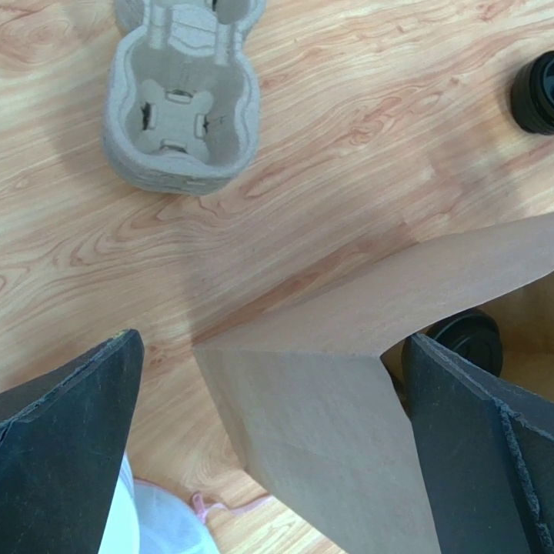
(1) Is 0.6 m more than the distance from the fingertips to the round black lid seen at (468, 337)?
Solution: Yes.
